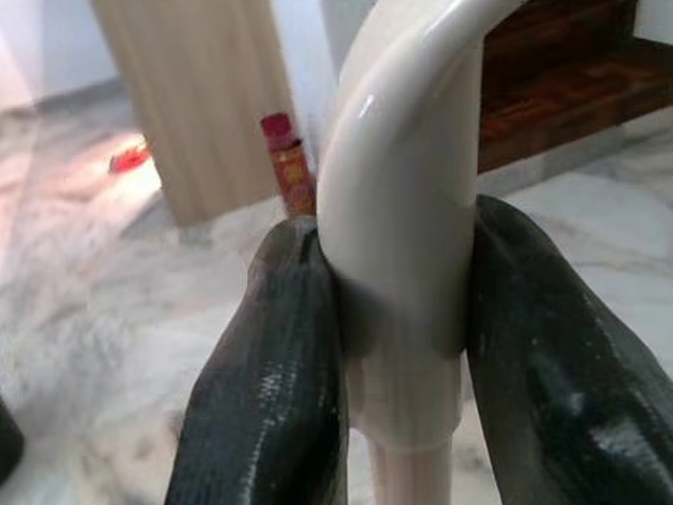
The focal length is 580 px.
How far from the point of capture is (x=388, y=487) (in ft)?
0.387

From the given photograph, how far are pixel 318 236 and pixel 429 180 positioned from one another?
0.019 m

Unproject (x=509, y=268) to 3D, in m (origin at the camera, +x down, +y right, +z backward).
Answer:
(0.002, 0.022, -0.074)

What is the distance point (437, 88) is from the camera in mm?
60

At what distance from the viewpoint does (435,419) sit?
100 millimetres

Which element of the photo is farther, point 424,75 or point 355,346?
point 355,346

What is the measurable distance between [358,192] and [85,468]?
1149 millimetres

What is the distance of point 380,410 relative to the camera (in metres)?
0.096

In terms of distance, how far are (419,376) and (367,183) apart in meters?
0.036

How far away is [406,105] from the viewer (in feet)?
0.199

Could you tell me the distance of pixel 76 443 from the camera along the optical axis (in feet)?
3.608

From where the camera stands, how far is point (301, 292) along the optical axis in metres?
0.069

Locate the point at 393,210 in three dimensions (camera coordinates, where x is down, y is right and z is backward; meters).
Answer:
(-0.005, 0.007, -0.069)

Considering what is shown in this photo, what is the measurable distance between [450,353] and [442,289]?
1.5 centimetres

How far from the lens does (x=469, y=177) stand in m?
0.073

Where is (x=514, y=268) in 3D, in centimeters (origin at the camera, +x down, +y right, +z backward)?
(0.2, 2.2, -7.3)

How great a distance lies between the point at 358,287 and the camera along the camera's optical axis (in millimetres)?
77

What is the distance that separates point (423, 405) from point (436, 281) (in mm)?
28
